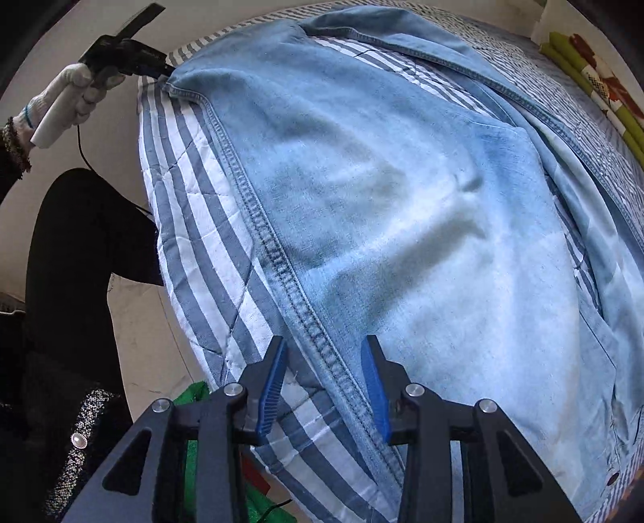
depth to the point at <494, 346>	125 millimeters.
camera proximity the point at <267, 295> vs the point at <335, 131>	The point at <267, 295>.
farthest of the point at <165, 406> and the point at <216, 330>	The point at <216, 330>.
the point at <303, 421> depth	110 millimeters.
the point at <260, 246> z distance from camera	129 millimeters.
